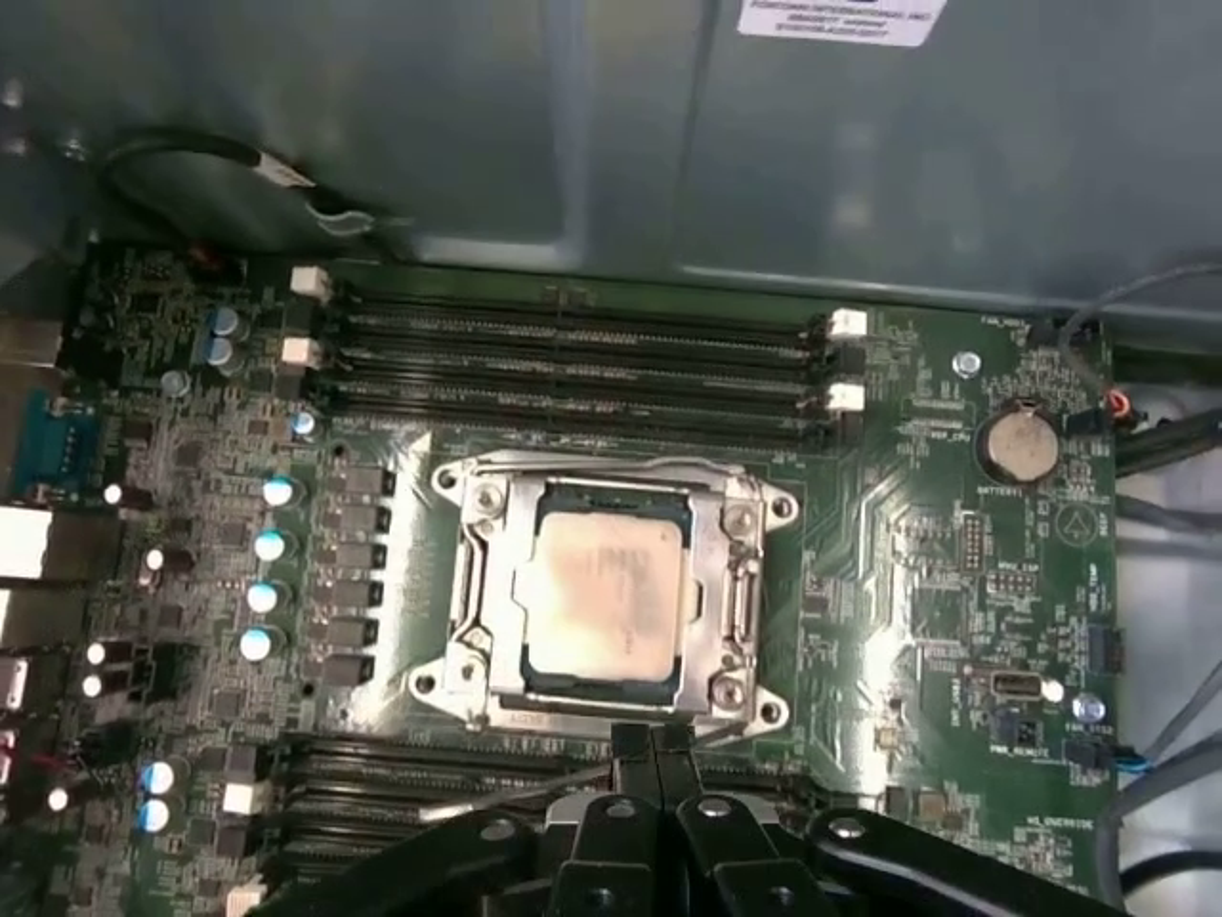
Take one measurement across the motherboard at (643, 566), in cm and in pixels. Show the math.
Real size ≈ 28.6 cm
Edges: (95, 583), (1114, 552)
Apparent size = √((1114 − 95)² + (583 − 552)²) = 1019 px
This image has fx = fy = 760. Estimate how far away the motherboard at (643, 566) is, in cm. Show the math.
Depth = focal length × real size ÷ apparent size = 760 × 28.6 ÷ 1019 = 21.3 cm
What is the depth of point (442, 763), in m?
0.201
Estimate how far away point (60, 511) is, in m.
0.186
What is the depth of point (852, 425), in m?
0.202
